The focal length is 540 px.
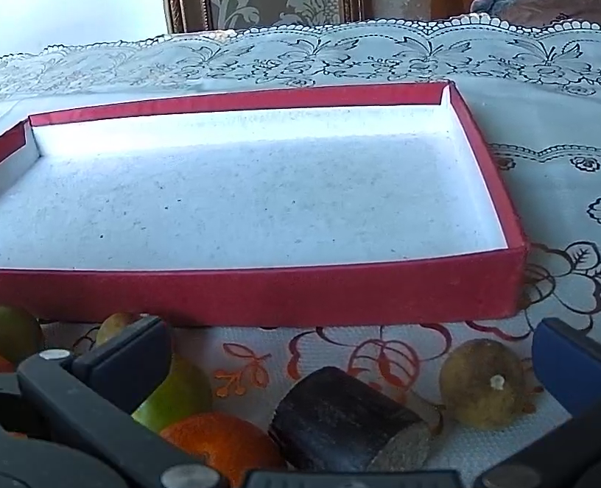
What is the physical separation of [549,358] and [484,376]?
0.048 metres

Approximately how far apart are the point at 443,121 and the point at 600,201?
0.119m

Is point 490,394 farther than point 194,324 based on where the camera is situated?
No

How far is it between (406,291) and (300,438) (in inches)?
2.91

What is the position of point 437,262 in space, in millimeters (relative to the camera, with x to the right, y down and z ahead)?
(47, 7, 186)

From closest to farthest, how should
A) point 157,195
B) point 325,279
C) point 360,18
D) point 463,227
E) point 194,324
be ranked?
point 325,279
point 194,324
point 463,227
point 157,195
point 360,18

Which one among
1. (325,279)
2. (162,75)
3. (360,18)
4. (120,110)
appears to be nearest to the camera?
(325,279)

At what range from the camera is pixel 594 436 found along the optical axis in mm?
63

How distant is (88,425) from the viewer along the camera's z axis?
0.070 metres

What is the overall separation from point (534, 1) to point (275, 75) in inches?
31.82

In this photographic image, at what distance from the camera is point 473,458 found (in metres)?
0.157

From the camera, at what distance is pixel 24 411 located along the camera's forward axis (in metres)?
0.081

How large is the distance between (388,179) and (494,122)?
11.0 cm

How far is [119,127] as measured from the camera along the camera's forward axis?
37.1 centimetres

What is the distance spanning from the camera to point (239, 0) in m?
0.927

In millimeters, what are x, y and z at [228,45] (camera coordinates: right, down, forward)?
(-87, -229, 607)

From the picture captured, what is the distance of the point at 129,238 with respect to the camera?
0.283m

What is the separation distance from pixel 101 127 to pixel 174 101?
6.1cm

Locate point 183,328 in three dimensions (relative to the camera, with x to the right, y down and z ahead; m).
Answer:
(-0.048, 0.035, 0.220)

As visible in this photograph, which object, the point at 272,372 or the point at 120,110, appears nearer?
the point at 272,372

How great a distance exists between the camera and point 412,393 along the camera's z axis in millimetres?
184

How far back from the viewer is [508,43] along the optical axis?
1.702 feet
